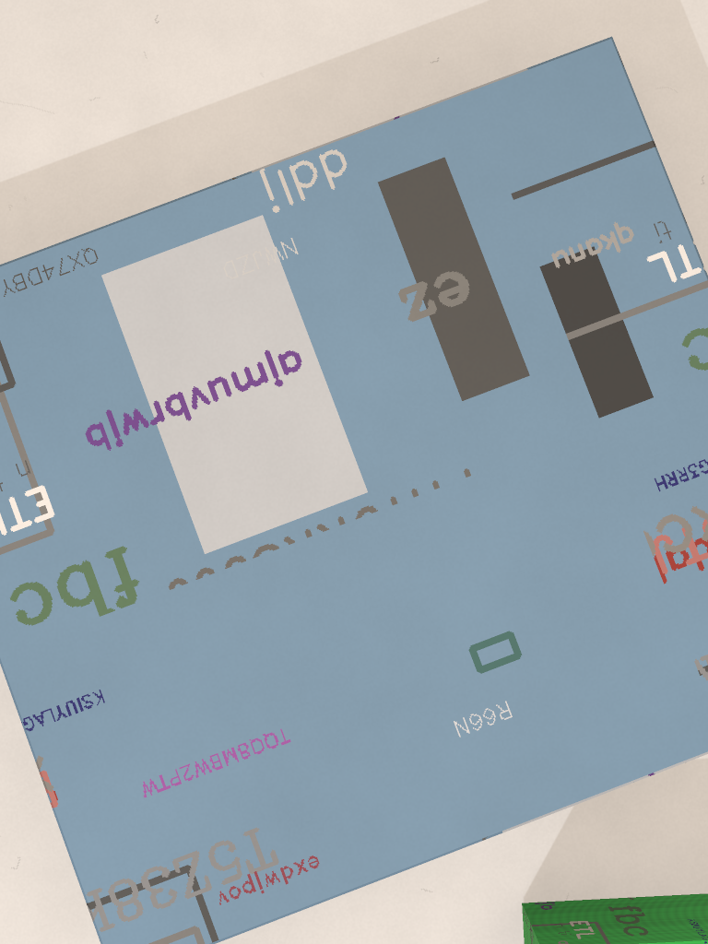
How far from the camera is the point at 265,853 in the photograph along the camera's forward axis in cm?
22.5

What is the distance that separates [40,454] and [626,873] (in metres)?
0.186

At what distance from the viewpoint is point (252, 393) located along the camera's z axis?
9.06 inches

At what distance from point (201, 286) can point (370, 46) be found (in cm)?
8.7

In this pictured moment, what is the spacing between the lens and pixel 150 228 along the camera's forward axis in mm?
232

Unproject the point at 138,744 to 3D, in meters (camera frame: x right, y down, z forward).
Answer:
(-0.051, 0.065, 0.226)

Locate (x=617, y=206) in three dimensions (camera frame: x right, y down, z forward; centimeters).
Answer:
(6.4, -6.5, 23.2)

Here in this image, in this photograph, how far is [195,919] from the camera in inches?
8.84

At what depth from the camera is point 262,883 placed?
0.225 m

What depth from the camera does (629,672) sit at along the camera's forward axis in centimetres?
22.7

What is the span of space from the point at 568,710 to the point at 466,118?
146 millimetres

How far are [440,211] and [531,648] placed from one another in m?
0.108

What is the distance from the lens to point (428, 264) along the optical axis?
23.1cm

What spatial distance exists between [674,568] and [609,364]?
52 mm

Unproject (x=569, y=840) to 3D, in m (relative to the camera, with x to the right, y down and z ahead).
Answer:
(0.057, 0.097, 0.250)

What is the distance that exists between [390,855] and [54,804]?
81mm

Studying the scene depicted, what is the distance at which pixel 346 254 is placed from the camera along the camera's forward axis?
231 millimetres

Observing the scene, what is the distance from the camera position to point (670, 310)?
0.231 meters
